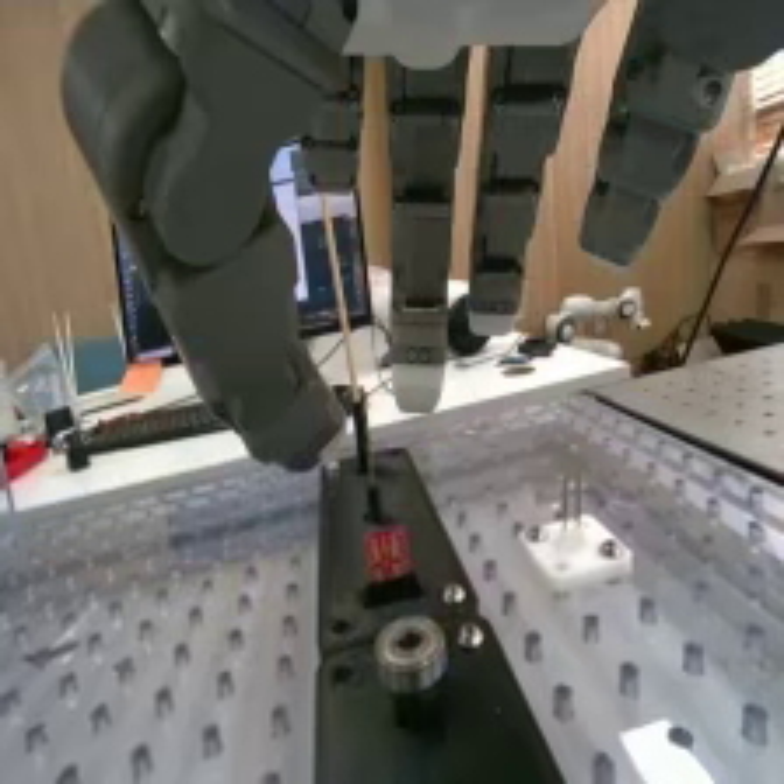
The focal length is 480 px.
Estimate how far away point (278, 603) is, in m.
0.24
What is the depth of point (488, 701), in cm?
15.5
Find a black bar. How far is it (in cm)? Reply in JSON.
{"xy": [481, 726], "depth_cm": 14.8}
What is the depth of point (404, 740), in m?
0.15
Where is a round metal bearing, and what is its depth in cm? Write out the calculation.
Location: (411, 652)
Edges: (376, 656), (446, 656)
Size in the image = 446 - 376 = 70 px
Actual size ≈ 2.3 cm
Distance = focal length * actual size / size in the image = 480 * 2.3 / 70 = 15.8 cm
